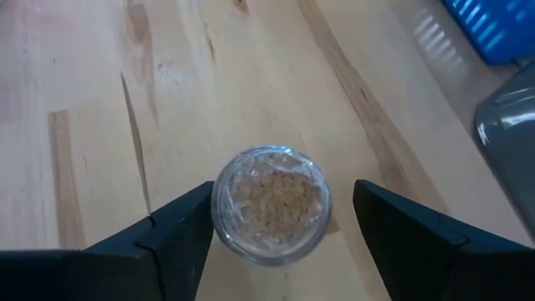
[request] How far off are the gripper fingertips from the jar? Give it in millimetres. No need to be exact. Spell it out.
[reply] thirty millimetres
